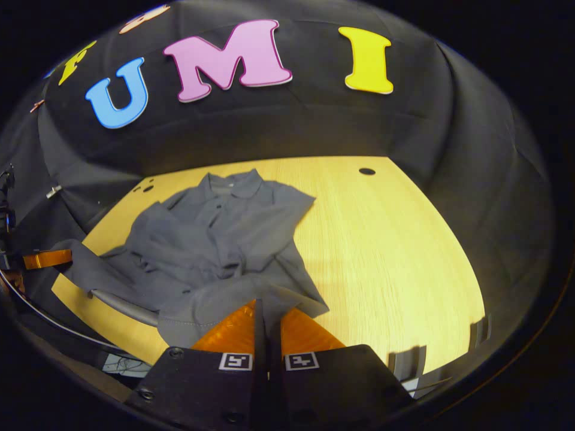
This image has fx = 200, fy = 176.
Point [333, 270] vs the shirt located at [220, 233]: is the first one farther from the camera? No
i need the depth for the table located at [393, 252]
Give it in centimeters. 31.7 cm
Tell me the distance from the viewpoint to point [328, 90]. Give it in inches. 17.6 in
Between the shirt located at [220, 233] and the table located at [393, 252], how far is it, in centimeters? 33.9 cm
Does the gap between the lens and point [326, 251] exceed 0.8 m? No
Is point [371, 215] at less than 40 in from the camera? Yes
